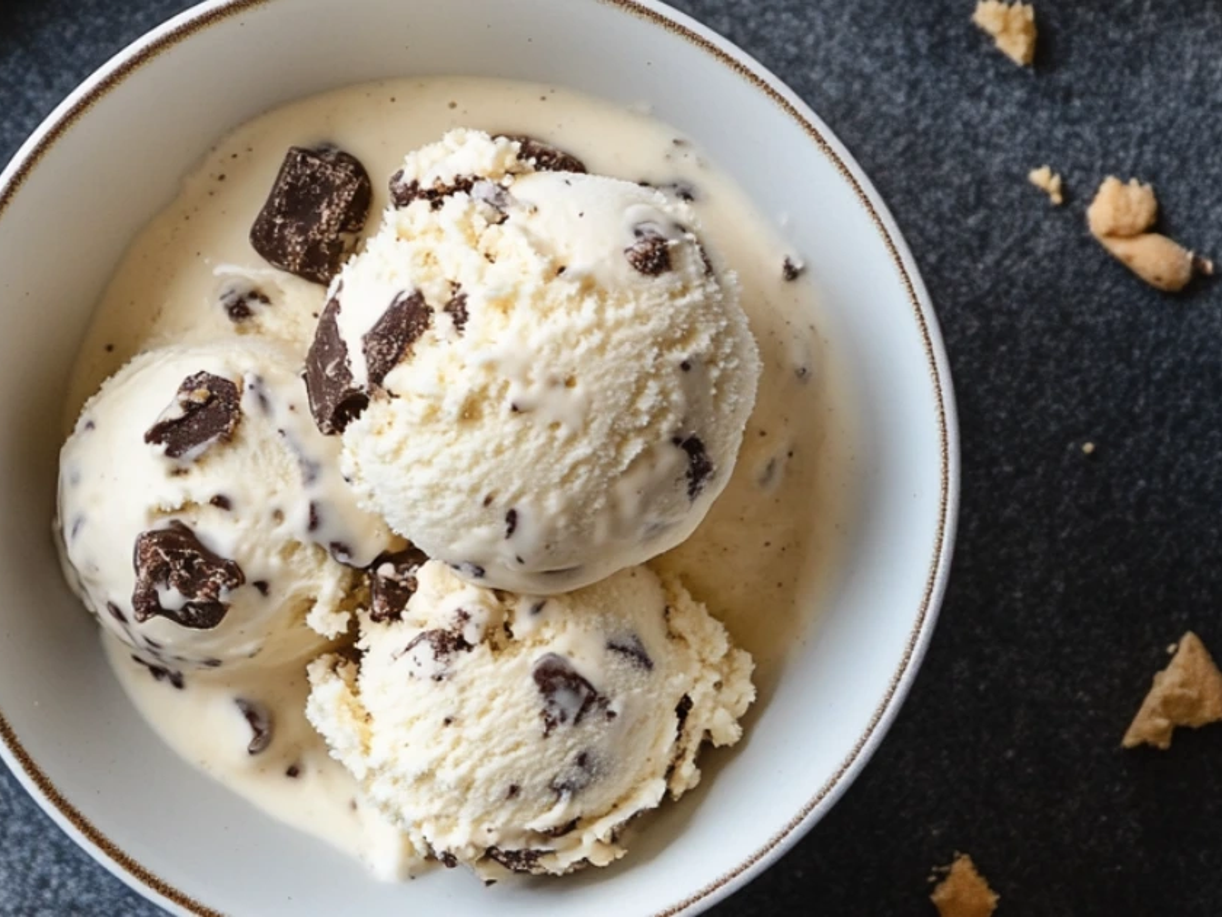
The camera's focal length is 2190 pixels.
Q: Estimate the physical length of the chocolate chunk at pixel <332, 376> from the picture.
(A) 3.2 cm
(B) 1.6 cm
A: (B)
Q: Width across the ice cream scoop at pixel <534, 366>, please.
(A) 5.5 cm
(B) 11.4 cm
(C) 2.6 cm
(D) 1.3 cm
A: (A)
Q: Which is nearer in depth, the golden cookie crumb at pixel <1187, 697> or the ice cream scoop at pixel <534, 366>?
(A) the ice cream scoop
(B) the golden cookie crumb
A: (A)
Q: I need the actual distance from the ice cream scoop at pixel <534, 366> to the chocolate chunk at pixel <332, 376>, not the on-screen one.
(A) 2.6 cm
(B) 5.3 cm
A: (A)
